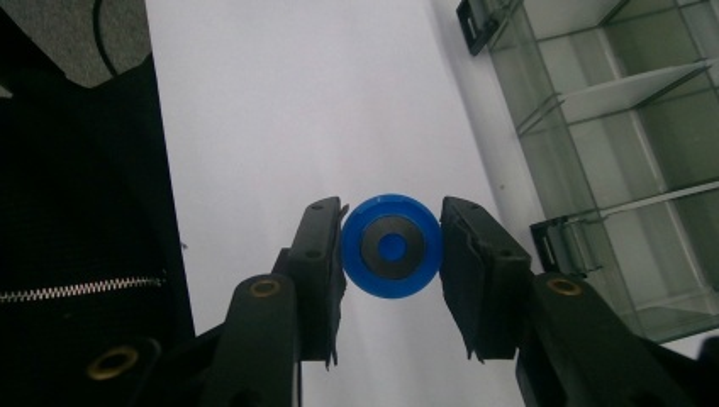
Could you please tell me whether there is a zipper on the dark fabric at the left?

Yes, there is.

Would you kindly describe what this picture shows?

A black gripper holds a round blue object with a dark ring over a white surface, with dark fabric on the left and a see-through divided container on the right.

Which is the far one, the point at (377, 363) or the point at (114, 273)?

The point at (114, 273).

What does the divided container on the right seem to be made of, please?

Clear plastic or glass

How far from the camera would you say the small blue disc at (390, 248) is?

92 mm.

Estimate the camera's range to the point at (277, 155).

186 mm.

